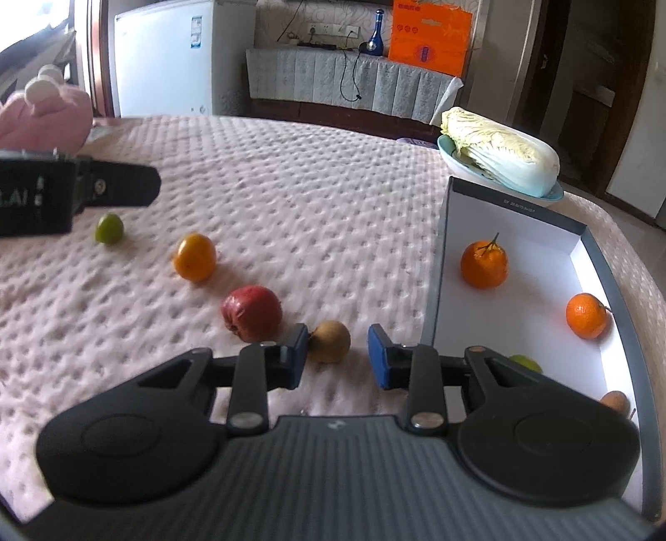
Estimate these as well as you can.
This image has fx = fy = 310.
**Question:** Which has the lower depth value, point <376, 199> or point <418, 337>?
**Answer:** point <418, 337>

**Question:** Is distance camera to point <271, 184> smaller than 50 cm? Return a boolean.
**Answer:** true

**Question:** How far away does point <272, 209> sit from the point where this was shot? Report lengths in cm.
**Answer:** 29.1 cm

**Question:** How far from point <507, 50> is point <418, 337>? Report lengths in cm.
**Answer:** 212.8 cm

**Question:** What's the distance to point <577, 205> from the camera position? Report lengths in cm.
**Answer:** 41.1 cm

